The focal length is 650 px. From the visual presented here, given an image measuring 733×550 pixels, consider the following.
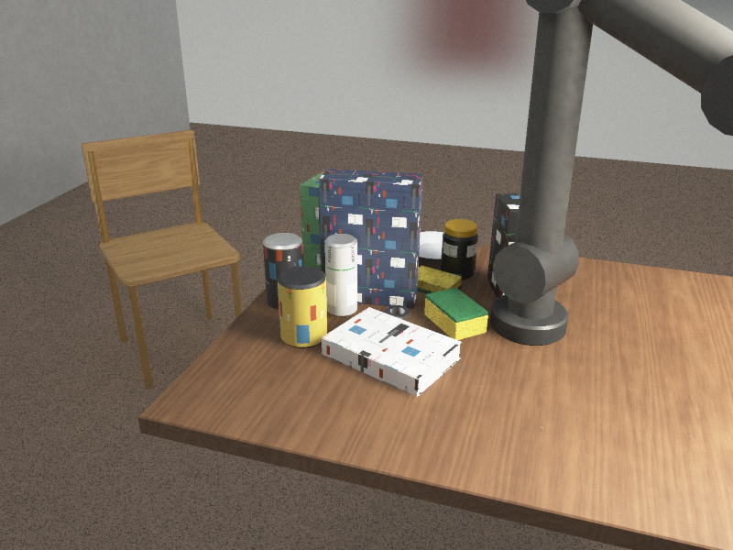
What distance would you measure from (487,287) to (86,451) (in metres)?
1.59

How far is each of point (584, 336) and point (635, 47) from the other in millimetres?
454

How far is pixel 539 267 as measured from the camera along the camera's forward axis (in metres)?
0.96

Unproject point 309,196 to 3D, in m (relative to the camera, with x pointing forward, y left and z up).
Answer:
(1.172, 0.103, 0.141)

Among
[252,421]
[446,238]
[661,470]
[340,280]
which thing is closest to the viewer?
[661,470]

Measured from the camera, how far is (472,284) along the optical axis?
1.21 meters

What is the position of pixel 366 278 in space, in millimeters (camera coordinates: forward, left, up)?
(1115, 1, -6)

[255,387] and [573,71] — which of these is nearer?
[573,71]

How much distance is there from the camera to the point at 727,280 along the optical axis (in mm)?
1232

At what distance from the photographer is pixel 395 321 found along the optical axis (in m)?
1.03

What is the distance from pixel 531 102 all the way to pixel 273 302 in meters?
0.53

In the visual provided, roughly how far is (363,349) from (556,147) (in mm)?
398

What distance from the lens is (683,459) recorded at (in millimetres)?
793

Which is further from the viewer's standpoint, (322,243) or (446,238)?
(446,238)

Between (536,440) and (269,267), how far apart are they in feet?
1.66

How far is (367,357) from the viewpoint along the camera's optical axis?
93.5 centimetres

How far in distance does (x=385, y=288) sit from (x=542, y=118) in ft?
1.27

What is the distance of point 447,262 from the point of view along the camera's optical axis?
3.981 feet

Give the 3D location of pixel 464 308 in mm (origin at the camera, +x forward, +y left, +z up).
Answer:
(1047, -159, -54)

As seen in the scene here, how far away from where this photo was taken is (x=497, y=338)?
3.411 ft

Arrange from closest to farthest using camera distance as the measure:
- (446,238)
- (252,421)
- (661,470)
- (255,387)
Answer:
1. (661,470)
2. (252,421)
3. (255,387)
4. (446,238)

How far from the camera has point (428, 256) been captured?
4.306 ft
